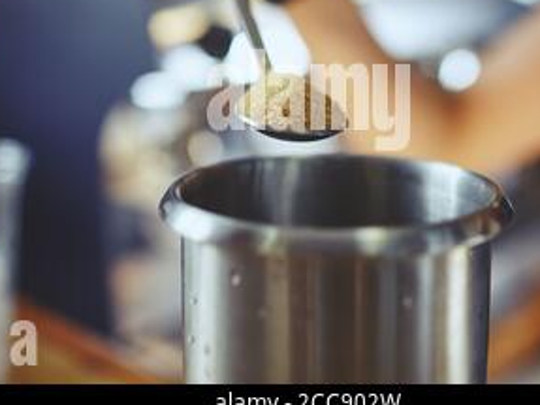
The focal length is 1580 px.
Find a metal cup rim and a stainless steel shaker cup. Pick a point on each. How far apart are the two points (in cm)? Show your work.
Metal cup rim: pixel (335, 238), depth ≈ 40.7 cm
Stainless steel shaker cup: pixel (333, 272), depth ≈ 41.0 cm
Gap in the image plane ≈ 0.9 cm
Depth gap = 41.0 - 40.7 = 0.3 cm
Total distance = √(gap in the image plane² + depth gap²) = √(0.9² + 0.3²) = 0.9 cm
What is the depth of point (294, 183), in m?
0.464
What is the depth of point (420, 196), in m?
0.454
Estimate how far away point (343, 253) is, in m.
0.407
